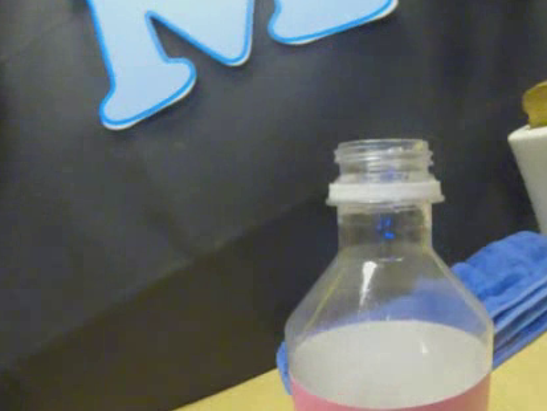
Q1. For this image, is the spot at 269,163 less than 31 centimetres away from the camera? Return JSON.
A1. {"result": false}

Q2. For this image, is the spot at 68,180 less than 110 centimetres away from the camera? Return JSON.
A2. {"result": true}

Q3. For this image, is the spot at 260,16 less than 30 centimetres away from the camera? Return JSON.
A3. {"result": false}

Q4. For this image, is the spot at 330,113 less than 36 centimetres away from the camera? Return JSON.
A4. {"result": false}

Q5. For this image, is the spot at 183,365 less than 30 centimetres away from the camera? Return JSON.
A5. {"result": false}

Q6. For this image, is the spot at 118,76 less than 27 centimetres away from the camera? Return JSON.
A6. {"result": false}

